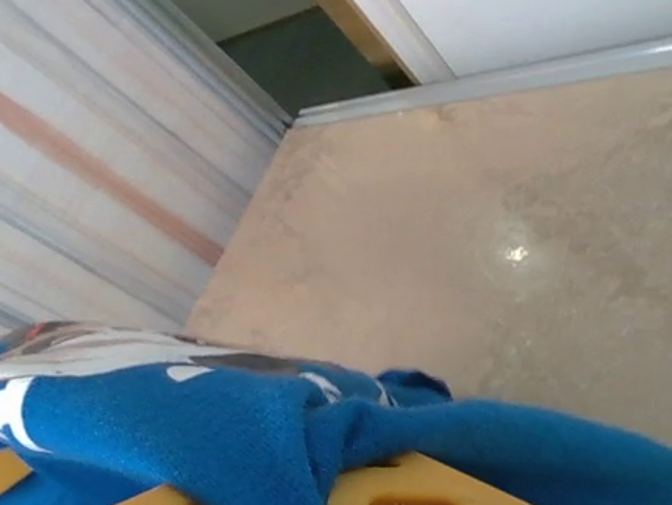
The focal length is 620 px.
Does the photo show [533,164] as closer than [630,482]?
No

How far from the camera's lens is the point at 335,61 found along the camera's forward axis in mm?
2735

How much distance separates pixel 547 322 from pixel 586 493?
0.451m

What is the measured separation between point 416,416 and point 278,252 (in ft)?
2.471

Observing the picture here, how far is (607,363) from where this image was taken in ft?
1.549

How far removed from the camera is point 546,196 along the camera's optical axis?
23.30 inches

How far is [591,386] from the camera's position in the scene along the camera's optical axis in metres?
0.471

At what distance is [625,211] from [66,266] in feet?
2.261

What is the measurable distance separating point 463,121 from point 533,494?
26.58 inches

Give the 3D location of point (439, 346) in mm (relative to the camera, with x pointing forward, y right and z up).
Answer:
(580, 97, -87)

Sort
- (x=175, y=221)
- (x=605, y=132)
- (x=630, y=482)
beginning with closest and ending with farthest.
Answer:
(x=630, y=482)
(x=605, y=132)
(x=175, y=221)

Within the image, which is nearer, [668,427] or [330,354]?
[668,427]

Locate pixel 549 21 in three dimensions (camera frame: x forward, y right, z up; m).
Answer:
(0.719, 0.251, 0.272)

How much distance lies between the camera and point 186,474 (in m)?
0.072

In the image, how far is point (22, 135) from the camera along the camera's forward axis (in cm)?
78.5

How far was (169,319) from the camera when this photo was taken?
3.088 feet

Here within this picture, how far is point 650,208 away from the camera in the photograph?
20.29 inches

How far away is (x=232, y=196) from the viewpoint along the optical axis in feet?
3.293

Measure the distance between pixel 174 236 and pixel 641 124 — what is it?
65.4 centimetres

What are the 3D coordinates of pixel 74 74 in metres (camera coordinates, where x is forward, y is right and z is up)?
(0.824, -0.358, 0.244)

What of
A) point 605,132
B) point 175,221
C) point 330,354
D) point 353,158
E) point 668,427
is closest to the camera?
point 668,427

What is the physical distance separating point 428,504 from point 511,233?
0.547 meters
